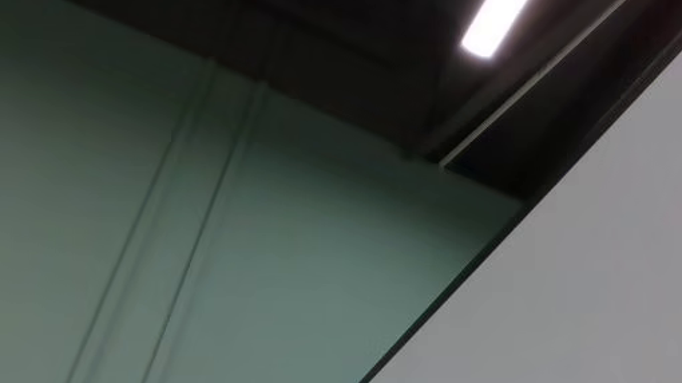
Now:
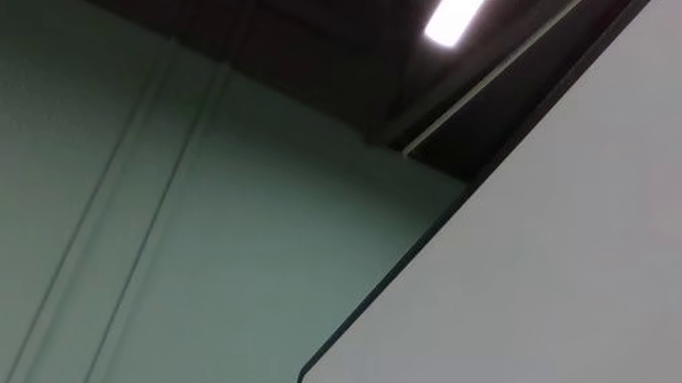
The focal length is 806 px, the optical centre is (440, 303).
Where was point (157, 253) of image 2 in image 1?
[202, 271]
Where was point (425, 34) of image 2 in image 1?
[461, 46]
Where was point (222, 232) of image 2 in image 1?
[265, 248]
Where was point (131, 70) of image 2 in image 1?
[173, 91]
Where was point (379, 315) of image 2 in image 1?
[440, 323]
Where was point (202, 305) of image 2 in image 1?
[248, 322]
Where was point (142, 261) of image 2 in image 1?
[188, 279]
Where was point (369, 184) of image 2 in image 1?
[407, 197]
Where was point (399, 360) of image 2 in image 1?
[466, 367]
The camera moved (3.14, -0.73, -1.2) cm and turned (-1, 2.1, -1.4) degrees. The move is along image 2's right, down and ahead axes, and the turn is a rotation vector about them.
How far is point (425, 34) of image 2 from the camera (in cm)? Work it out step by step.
Match in image 1: (461, 46)
Lens distortion: small
Without the rotation = (461, 46) rotated by (1, -2.1, 1.4) degrees = (438, 31)
Disparity in x = 438 - 425 = 13 px
Pixels from centre = 438 - 440 = -2 px
Depth = (focal length * move right - pixels from centre * move ahead) / disparity = (806 * 3.14 - (-2) * (-1.2)) / 13 = (2530.84 - 2.4) / 13 = 2528.44 / 13 = 194.5 cm
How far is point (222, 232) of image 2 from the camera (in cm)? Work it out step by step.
Match in image 1: (265, 248)
Lens distortion: small
Without the rotation = (265, 248) rotated by (1, -2.1, 1.4) degrees = (235, 229)
Disparity in x = 235 - 222 = 13 px
Pixels from centre = 235 - 440 = -205 px
Depth = (focal length * move right - pixels from centre * move ahead) / disparity = (806 * 3.14 - (-205) * (-1.2)) / 13 = (2530.84 - 246) / 13 = 2284.84 / 13 = 175.8 cm
